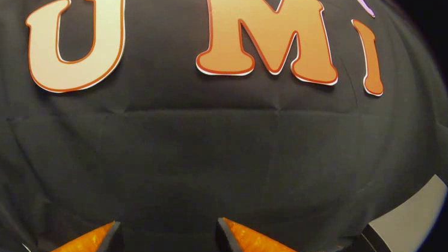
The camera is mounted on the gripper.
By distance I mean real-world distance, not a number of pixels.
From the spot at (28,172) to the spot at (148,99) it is 48.0 centimetres.
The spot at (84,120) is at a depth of 36.9 centimetres.
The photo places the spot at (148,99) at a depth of 38.9 centimetres.
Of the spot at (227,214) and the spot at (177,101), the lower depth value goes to the spot at (177,101).
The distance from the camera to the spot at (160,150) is 41.8 centimetres.
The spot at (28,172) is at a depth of 36.0 centimetres.
